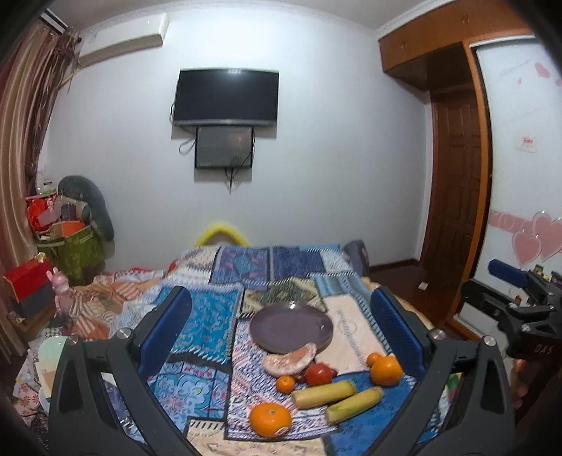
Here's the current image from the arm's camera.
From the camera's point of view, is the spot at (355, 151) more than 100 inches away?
no
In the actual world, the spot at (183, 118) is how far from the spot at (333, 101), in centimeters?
114.1 centimeters
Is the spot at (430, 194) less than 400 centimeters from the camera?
yes
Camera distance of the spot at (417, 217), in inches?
79.5 inches
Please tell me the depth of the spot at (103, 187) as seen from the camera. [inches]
46.7 inches
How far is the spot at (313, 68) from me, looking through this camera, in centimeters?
138.0 centimeters
